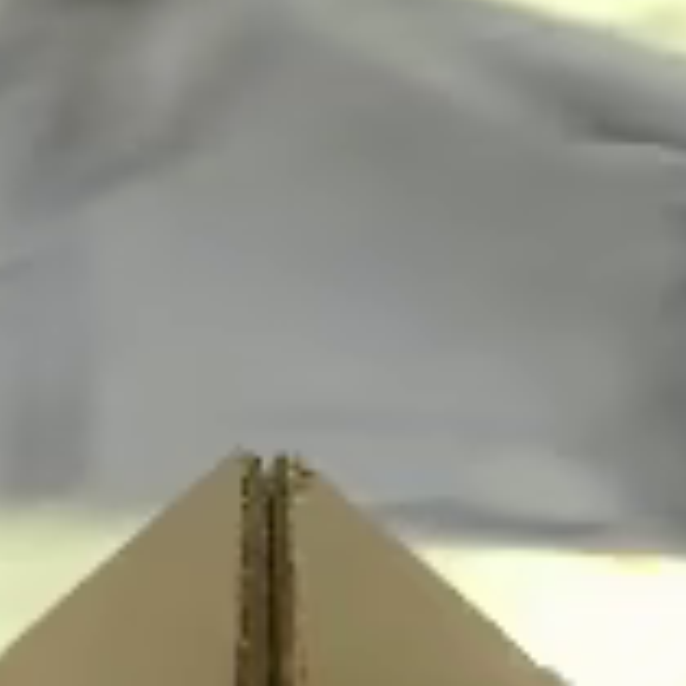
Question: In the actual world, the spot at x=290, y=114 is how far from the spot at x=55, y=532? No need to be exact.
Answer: 13 centimetres

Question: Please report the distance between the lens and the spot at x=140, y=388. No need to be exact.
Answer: 41 centimetres

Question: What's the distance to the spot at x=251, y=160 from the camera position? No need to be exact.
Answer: 41 centimetres

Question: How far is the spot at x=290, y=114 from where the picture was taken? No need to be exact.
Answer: 42 centimetres

